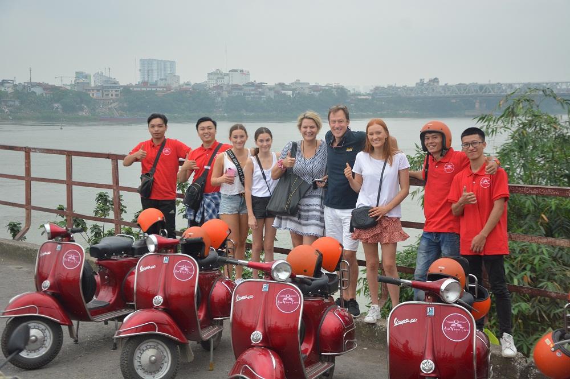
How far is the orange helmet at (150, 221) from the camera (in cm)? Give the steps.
Edge pixels: (136, 219), (164, 219)
True span ≈ 20.3 cm
Span in the image = 164 - 136 = 28 px
Focal length ≈ 630 px
Depth = focal length × true span / span in the image = 630 × 20.3 / 28 = 456.8 cm
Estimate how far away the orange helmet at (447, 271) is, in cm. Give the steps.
Edge pixels: (428, 269), (466, 278)
True span ≈ 21.6 cm
Span in the image = √((466 - 428)² + (278 - 269)²) = 39 px
Depth = focal length × true span / span in the image = 630 × 21.6 / 39 = 348.9 cm
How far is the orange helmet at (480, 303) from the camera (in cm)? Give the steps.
Edge pixels: (481, 286), (477, 320)
True span ≈ 19.8 cm
Span in the image = √((481 - 477)² + (320 - 286)²) = 34 px
Depth = focal length × true span / span in the image = 630 × 19.8 / 34 = 366.9 cm
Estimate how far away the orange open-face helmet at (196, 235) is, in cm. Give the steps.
Edge pixels: (199, 226), (199, 258)
True span ≈ 22.1 cm
Span in the image = 258 - 226 = 32 px
Depth = focal length × true span / span in the image = 630 × 22.1 / 32 = 435.1 cm
